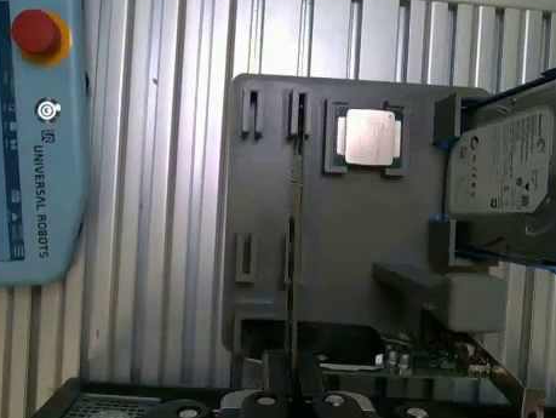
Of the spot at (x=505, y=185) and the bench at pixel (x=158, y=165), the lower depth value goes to the spot at (x=505, y=185).
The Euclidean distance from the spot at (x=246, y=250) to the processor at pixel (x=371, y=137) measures 12.8 cm.
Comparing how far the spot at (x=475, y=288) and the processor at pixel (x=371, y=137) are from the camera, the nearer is the spot at (x=475, y=288).
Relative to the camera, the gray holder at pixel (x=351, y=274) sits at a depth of 37.8 cm.
